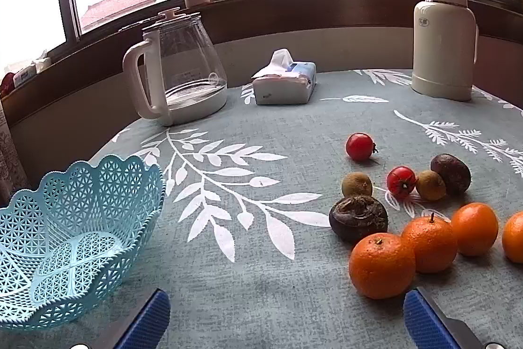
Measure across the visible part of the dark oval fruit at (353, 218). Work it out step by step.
Real span ≈ 4.2 cm
Opposite edges: (331, 227), (384, 207)
Span in pixels = √((384 − 331)² + (227 − 207)²) = 57 px
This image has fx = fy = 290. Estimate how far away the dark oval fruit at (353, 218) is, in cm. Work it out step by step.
Distance = focal length × real span / span in pixels = 290 × 4.2 / 57 = 21.4 cm
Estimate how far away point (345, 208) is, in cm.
20.3
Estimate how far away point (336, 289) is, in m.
0.173
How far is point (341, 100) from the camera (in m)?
0.439
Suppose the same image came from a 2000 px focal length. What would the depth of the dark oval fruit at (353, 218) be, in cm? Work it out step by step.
Distance = focal length × real span / span in pixels = 2000 × 4.2 / 57 = 147.4 cm
